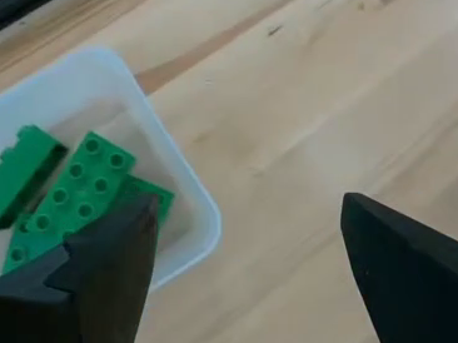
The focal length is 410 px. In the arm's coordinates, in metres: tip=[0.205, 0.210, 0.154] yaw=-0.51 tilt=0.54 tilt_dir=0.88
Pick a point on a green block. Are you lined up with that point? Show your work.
Green block: pixel (13, 182)
Going straight down, the gripper lands at: (210, 215)
Error right in the image ≈ -0.117 m
Error up in the image ≈ 0.019 m
Image right, in the arm's axes = (cos(yaw), sin(yaw)) = (cos(-0.51), sin(-0.51)) = (0.873, -0.488)
Image up, in the arm's axes = (-sin(yaw), cos(yaw)) = (0.488, 0.873)
Move = error right · image right + error up · image up = -0.117 · (0.873, -0.488) + 0.019 · (0.488, 0.873) = (-0.093, 0.074) m
Goal = tip + move = (0.205, 0.210) + (-0.093, 0.074) = (0.112, 0.284) m
Distance to move = √((-0.093)² + 0.074²) = 0.119 m
Lined up (within 0.02 m)? 0.119 ≥ 0.02, so no
